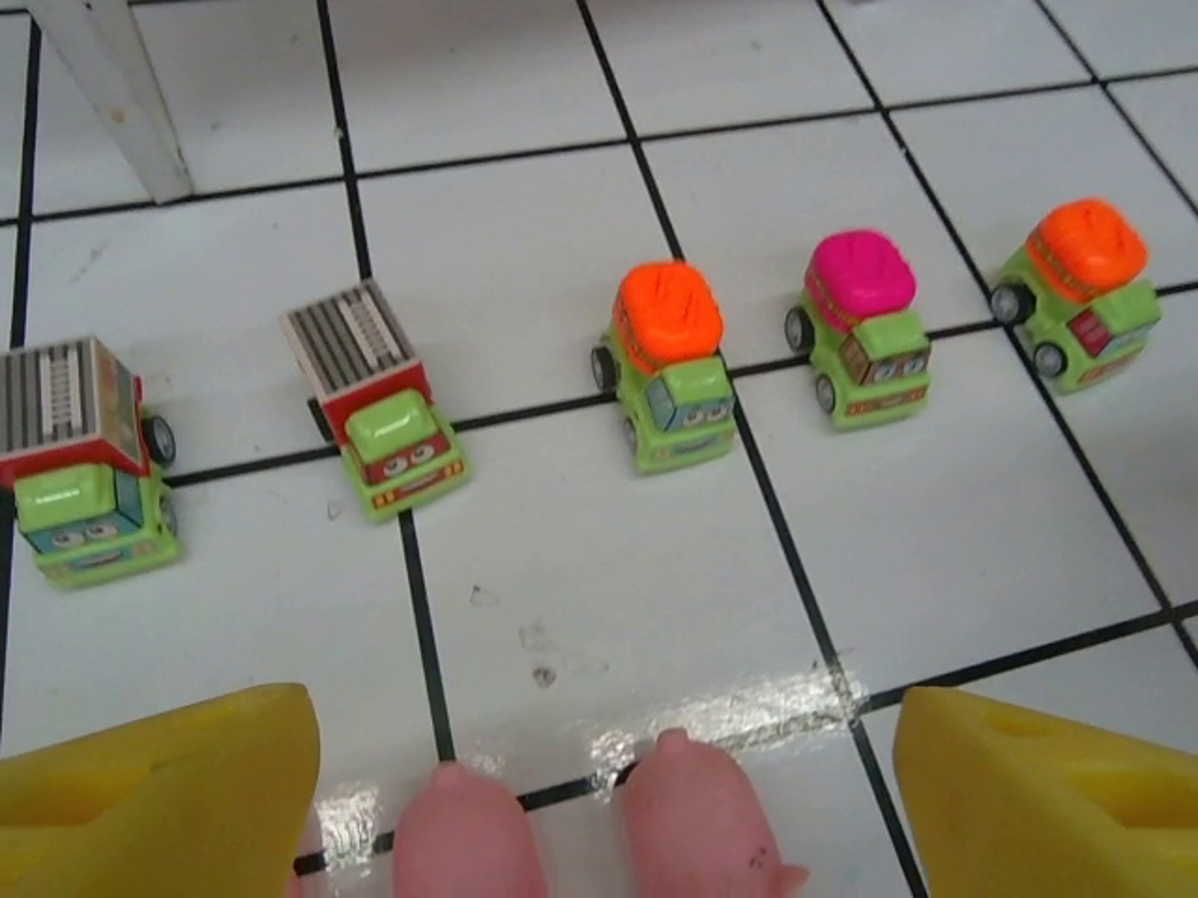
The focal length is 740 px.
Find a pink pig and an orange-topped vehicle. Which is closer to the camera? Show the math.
Pink pig: pixel (463, 833), depth: about 14.9 cm
Orange-topped vehicle: pixel (1075, 285), depth: about 21.7 cm
Depths: 14.9 < 21.7
Closer to the camera: pink pig
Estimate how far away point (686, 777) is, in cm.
15.6
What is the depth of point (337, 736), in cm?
17.5
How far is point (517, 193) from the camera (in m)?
0.250
